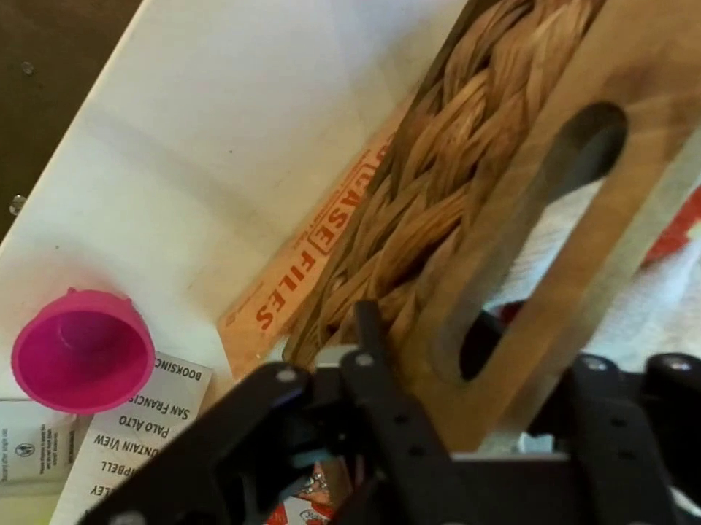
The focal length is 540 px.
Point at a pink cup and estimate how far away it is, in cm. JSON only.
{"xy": [85, 354], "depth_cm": 27.2}
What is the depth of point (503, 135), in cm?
15.0
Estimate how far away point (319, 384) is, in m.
0.127
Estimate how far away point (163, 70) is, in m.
0.231
